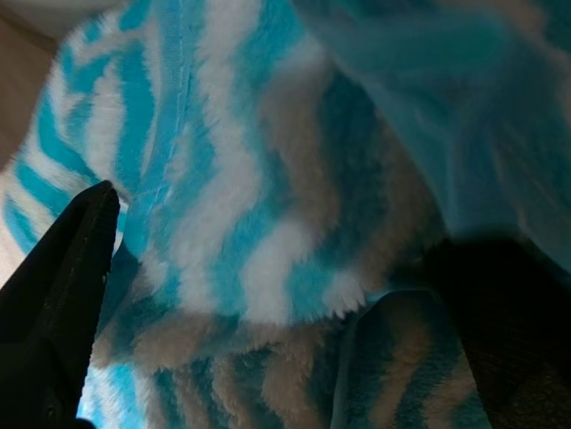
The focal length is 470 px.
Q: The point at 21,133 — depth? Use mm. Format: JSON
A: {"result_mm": 185}
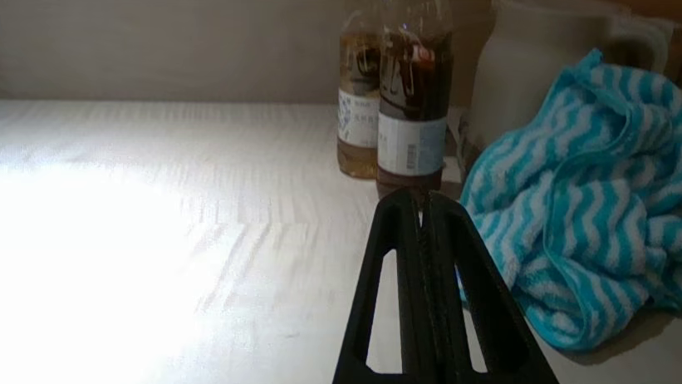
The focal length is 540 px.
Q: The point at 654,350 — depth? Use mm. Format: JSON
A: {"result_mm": 356}
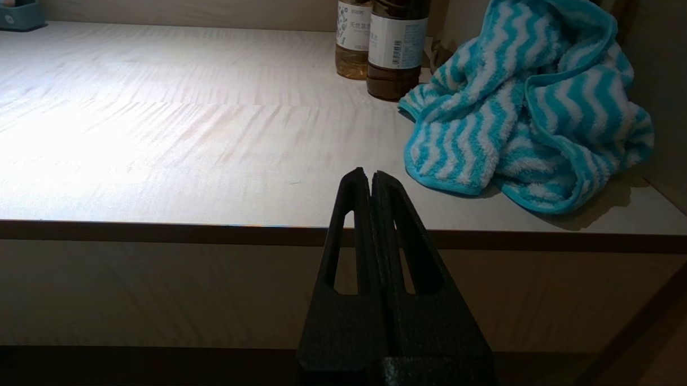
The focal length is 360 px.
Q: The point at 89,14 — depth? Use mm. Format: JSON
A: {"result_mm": 677}
